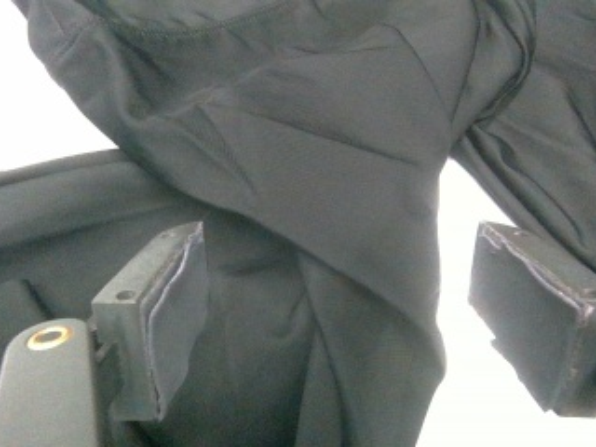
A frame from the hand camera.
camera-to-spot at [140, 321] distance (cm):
6.4
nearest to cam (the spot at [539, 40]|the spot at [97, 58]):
spot at [97, 58]
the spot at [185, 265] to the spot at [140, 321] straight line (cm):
1.9
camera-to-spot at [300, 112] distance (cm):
17.1
